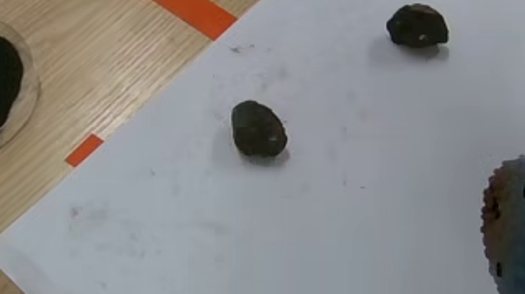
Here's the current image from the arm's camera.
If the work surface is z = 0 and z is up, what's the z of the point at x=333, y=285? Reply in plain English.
Its height is 0 millimeters.
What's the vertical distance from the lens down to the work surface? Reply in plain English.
It's 271 millimeters up.
